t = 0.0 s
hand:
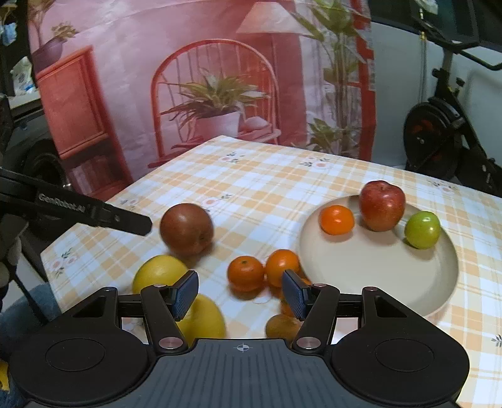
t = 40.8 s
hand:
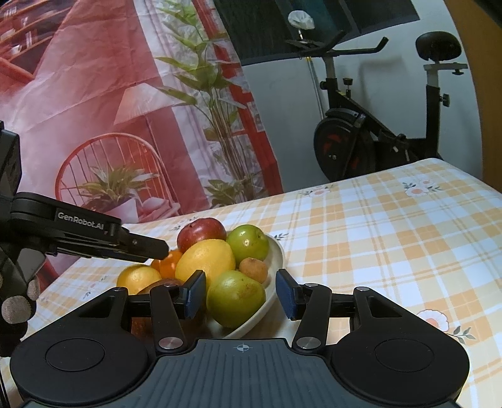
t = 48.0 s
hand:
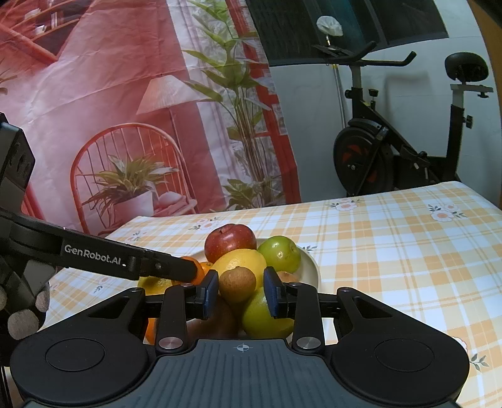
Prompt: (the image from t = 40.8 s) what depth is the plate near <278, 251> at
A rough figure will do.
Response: The scene depth at the plate near <278, 251> is 0.22 m.

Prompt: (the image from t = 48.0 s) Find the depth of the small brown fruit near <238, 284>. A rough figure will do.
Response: The z-distance from the camera to the small brown fruit near <238, 284> is 0.16 m.

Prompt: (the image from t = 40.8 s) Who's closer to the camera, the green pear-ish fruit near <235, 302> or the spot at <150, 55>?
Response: Of the spot at <150, 55> and the green pear-ish fruit near <235, 302>, the one nearer the lens is the green pear-ish fruit near <235, 302>.

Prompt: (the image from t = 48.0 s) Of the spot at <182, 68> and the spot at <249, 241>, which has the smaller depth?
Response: The spot at <182, 68> and the spot at <249, 241> differ in depth, and the closer of them is the spot at <249, 241>.

